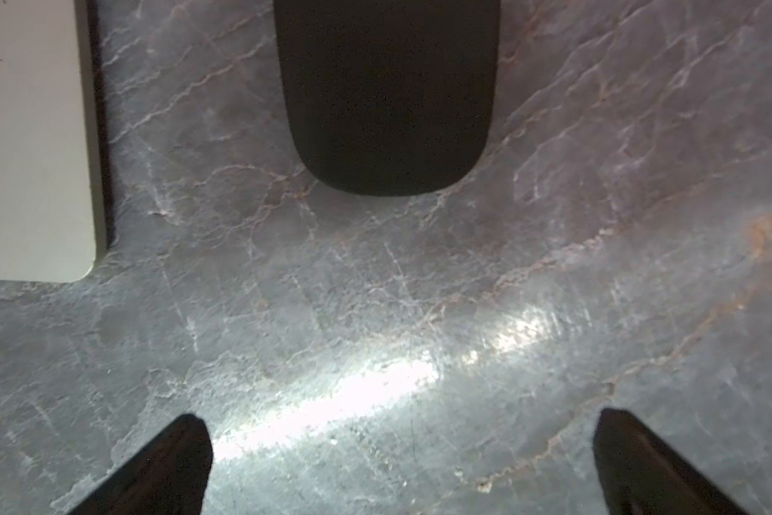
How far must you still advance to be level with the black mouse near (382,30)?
Roughly 48 mm ahead of the tips.
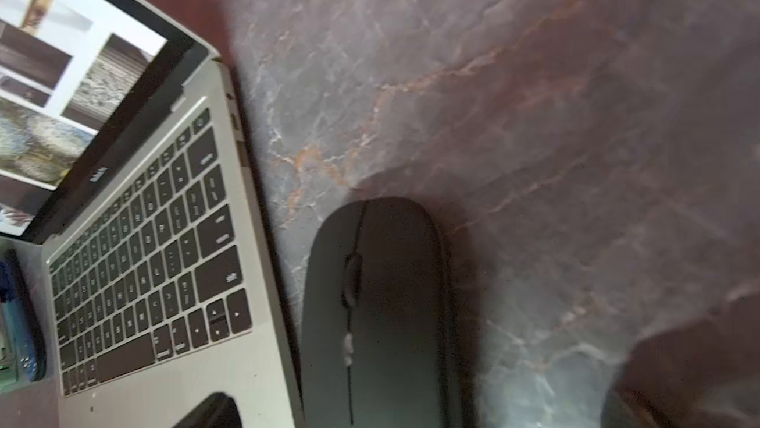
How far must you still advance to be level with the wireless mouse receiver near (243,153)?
Roughly 104 mm ahead of the tips.
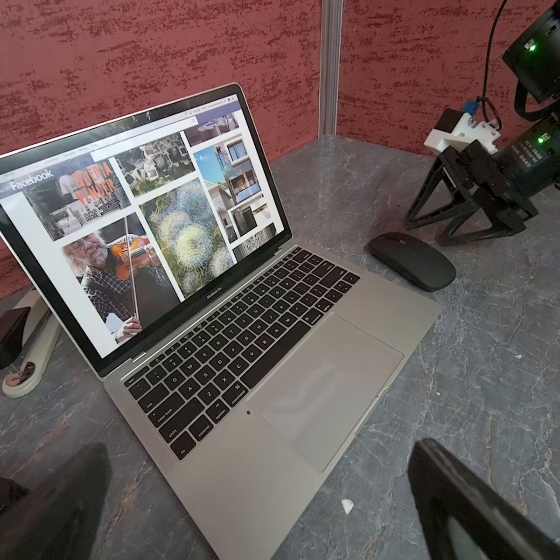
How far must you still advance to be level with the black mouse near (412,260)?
Roughly 300 mm ahead of the tips.
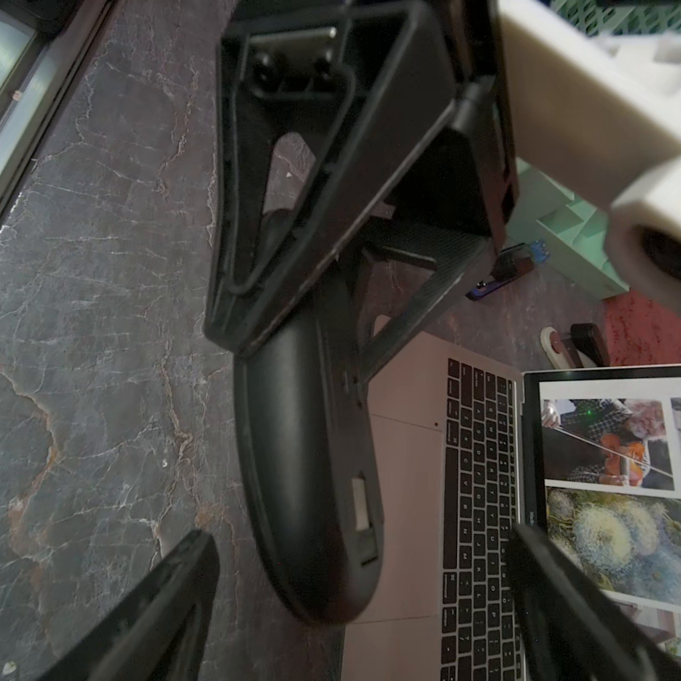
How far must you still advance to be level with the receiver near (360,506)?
Roughly 5 mm ahead of the tips.
